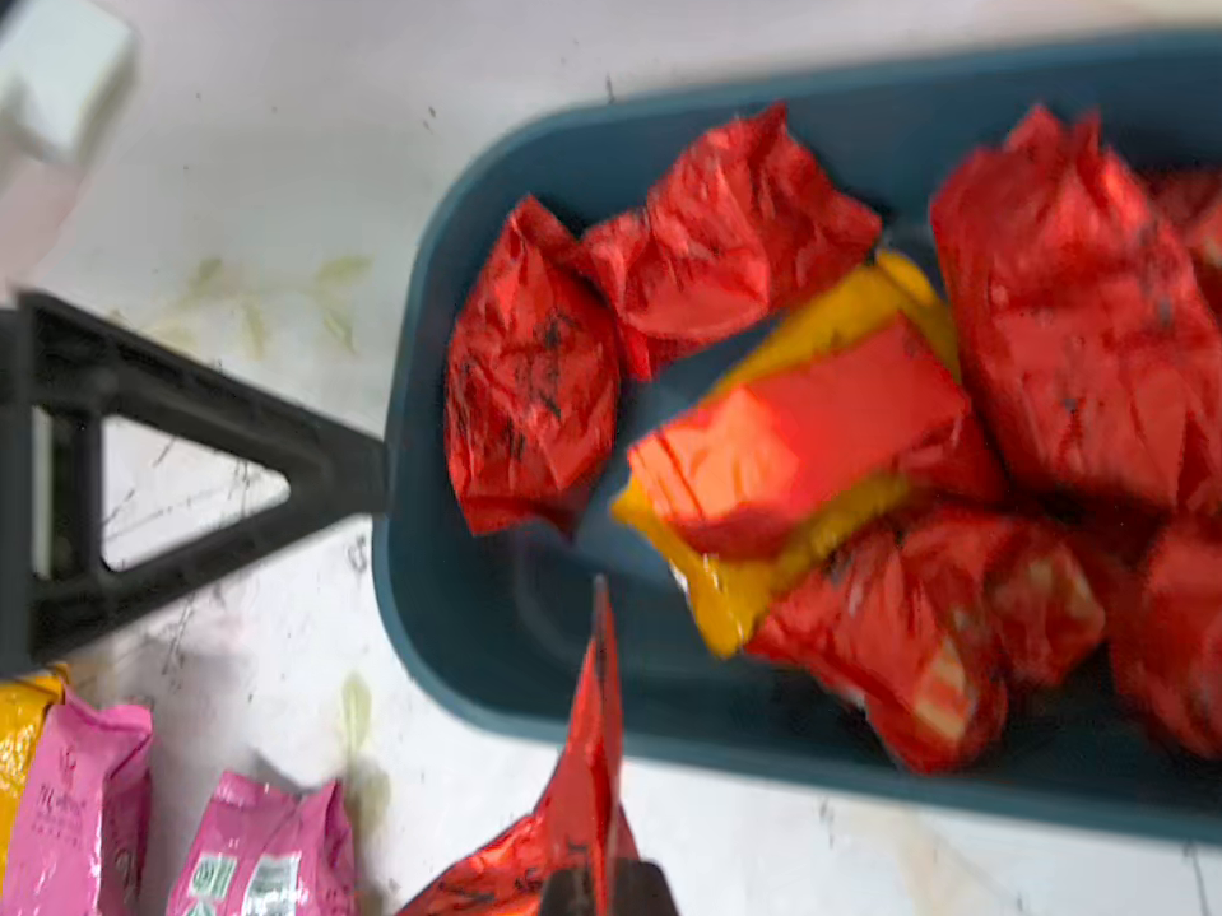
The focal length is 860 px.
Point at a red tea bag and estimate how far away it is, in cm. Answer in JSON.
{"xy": [747, 235], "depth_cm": 23.6}
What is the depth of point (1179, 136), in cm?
21.4
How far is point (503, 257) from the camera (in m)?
0.262
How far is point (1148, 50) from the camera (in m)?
0.196
